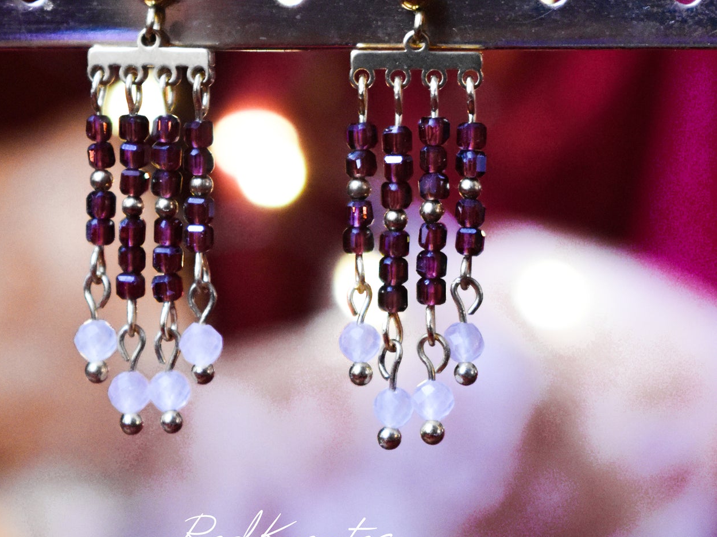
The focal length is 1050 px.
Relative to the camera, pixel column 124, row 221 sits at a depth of 10.0cm.
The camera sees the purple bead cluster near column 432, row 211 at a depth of 9.9cm.
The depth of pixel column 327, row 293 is 14.4cm.
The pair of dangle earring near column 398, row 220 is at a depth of 9.8cm.
